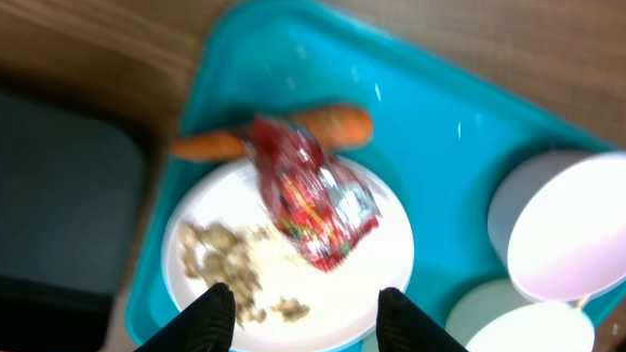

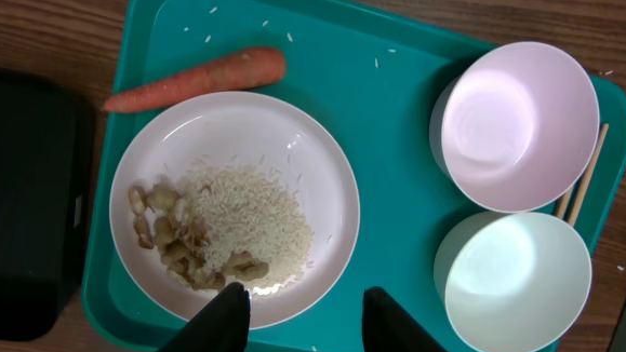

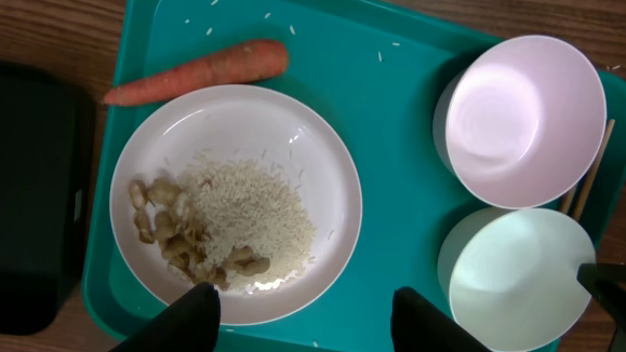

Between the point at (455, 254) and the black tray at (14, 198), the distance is 338 mm.
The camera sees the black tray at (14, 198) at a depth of 258 mm.
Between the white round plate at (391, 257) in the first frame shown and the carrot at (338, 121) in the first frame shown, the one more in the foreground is the carrot.
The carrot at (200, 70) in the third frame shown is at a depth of 233 mm.
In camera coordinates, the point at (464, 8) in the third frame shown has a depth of 274 mm.
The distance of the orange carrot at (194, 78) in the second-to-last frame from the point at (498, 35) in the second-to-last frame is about 241 mm.
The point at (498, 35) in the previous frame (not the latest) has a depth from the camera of 285 mm.
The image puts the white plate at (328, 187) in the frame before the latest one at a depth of 278 mm.
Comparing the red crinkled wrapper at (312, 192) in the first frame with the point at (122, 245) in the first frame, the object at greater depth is the point at (122, 245) in the first frame.
